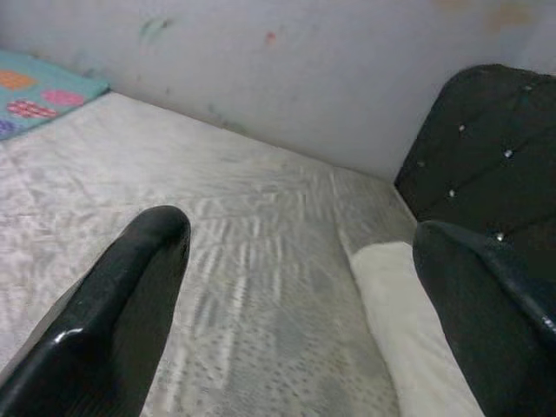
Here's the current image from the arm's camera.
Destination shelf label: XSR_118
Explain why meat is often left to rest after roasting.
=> Resting lets the juices settle back into the meat so it stays moist when it is sliced.
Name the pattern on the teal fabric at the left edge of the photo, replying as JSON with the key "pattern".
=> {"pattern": "colorful oval spots"}
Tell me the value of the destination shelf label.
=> The destination shelf label is XSR_118.
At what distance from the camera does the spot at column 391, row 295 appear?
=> Approximately 0.656 m.
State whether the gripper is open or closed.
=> The gripper is open.
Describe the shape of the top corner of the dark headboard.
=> The top corner of the dark headboard is rounded.
